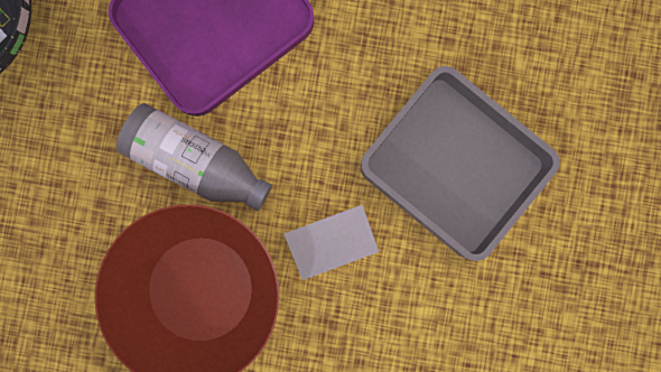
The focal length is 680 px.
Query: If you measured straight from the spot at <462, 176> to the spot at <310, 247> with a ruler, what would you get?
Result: about 6.7 in
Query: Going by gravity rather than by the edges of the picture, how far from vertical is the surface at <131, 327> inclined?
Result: about 29°
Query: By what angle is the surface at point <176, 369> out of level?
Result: about 63°
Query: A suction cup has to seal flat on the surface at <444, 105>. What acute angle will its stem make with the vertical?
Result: about 0°
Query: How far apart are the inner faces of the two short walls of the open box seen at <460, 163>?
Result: about 5.6 in
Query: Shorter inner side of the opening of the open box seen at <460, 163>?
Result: about 4.8 in
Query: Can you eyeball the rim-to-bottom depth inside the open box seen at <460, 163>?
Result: about 1.5 in
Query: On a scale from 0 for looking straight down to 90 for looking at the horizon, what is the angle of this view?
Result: about 3°
